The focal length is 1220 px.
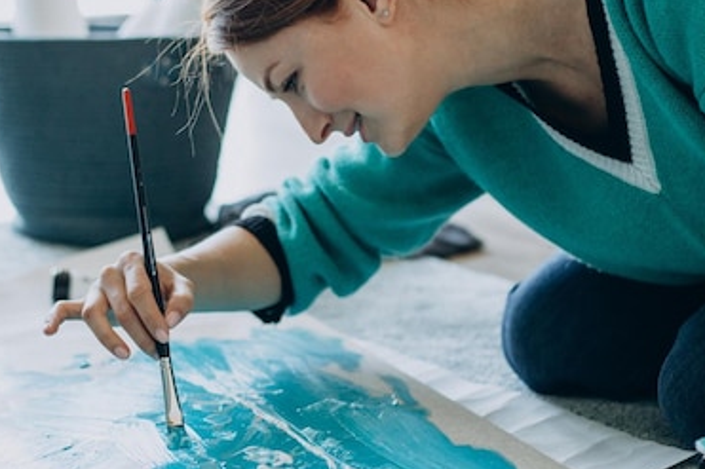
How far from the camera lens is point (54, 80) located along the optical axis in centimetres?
159

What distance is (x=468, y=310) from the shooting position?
1488mm

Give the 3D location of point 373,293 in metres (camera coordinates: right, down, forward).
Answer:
(0.03, 0.07, 1.54)

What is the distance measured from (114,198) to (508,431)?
0.80 metres

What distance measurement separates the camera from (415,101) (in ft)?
3.31

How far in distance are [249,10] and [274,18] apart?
21mm

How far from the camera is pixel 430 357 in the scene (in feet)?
4.32

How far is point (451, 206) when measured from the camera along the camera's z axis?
1.25 metres

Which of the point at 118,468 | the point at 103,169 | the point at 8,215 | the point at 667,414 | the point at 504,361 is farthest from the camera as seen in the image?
the point at 8,215

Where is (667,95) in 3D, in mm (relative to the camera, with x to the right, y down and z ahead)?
(241, -106, 940)

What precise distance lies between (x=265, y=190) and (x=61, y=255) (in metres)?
0.39

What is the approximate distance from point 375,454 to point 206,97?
2.55 feet

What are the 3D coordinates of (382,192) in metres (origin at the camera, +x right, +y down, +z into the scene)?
(0.03, -0.04, 1.22)

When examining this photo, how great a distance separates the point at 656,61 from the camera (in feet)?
3.09

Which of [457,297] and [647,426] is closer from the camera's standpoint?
[647,426]

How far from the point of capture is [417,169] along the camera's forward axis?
121cm

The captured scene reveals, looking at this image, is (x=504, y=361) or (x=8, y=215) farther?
(x=8, y=215)

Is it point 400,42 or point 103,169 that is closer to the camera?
point 400,42

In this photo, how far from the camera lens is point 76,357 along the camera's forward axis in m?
1.13

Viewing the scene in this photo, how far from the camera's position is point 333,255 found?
1.22 metres

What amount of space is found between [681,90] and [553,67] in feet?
0.45

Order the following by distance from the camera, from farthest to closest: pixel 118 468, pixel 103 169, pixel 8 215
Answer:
pixel 8 215 > pixel 103 169 > pixel 118 468

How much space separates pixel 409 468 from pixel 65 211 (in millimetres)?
918
